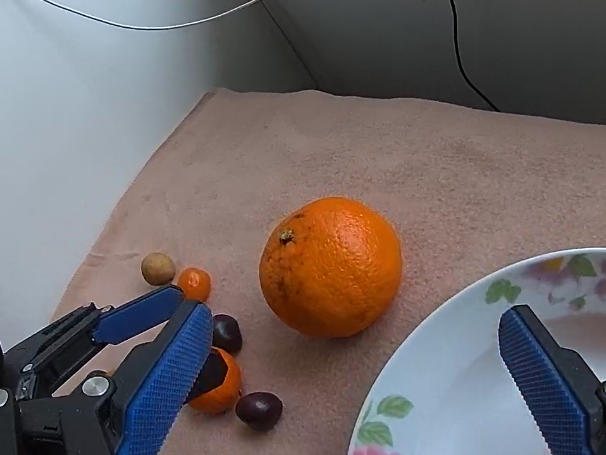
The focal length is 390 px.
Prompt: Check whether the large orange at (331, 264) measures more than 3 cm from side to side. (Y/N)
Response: Y

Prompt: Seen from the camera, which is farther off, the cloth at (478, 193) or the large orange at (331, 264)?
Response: The cloth

